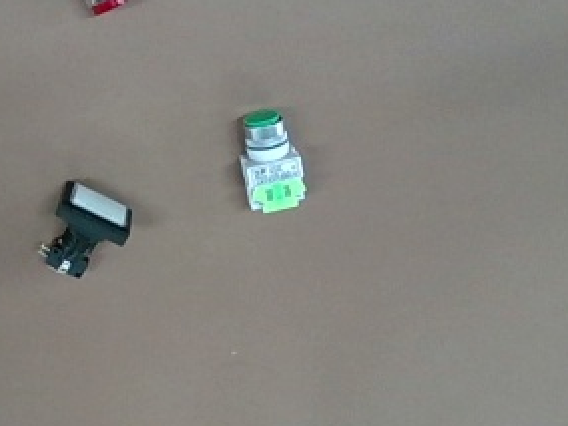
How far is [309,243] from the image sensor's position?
57.2 centimetres

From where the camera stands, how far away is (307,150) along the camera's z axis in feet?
1.79

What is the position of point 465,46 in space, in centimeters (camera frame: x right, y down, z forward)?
(11.9, -11.2, 54.2)

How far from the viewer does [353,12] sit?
0.52 metres

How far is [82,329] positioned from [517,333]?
0.34m

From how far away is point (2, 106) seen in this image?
0.48 metres

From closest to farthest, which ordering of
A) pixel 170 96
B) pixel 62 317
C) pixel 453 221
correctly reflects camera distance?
pixel 170 96 → pixel 62 317 → pixel 453 221

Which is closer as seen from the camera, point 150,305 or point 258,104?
point 258,104

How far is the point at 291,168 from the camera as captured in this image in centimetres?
51.9

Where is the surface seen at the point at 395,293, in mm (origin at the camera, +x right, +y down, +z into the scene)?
(81, 60, 604)

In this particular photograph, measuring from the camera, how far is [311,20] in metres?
0.51

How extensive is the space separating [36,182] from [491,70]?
0.32m

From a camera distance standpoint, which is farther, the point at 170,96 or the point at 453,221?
the point at 453,221

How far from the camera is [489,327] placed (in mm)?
633

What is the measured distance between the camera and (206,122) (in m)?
0.52

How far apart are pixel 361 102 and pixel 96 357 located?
0.27m

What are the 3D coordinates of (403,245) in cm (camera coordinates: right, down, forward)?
(8.5, 2.4, 59.0)

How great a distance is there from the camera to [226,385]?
603 millimetres

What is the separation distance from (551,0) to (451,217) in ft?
0.53

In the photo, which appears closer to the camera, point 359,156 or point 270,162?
point 270,162

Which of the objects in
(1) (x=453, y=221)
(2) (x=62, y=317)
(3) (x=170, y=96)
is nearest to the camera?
(3) (x=170, y=96)

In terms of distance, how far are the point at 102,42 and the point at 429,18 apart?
216 millimetres

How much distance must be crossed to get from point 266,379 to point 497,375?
187mm
